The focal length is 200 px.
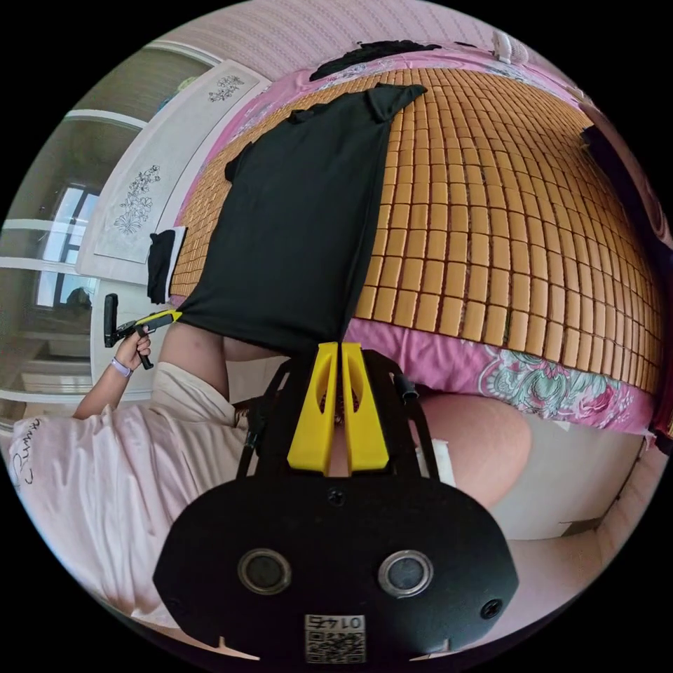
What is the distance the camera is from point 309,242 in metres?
0.289

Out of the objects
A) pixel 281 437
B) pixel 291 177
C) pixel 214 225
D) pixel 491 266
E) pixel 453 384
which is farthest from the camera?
pixel 214 225

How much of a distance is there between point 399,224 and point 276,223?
0.771ft

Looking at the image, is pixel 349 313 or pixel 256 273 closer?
pixel 349 313

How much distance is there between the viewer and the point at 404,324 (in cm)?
21.8

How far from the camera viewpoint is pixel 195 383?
0.369 meters

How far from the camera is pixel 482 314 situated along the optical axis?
0.579ft

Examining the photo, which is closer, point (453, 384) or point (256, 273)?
point (453, 384)

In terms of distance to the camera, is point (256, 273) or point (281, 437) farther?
point (256, 273)

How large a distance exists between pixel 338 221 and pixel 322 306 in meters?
0.134

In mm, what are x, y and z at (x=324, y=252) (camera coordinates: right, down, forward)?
(-15, -136, 275)

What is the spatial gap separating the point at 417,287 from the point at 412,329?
0.161ft

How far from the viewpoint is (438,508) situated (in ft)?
0.126

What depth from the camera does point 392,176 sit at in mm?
229

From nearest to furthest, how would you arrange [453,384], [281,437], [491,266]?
[281,437]
[491,266]
[453,384]

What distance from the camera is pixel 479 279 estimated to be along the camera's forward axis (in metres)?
0.178

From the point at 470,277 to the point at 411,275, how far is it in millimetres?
70

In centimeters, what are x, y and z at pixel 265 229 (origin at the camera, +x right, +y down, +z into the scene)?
(-13.9, -22.9, 34.2)

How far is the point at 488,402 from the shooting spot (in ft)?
0.601

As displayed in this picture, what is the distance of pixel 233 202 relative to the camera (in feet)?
1.382

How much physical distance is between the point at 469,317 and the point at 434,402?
0.367ft

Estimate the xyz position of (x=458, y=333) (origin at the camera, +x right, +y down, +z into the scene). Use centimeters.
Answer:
(13.6, -1.2, 19.1)

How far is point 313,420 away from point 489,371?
0.213 metres
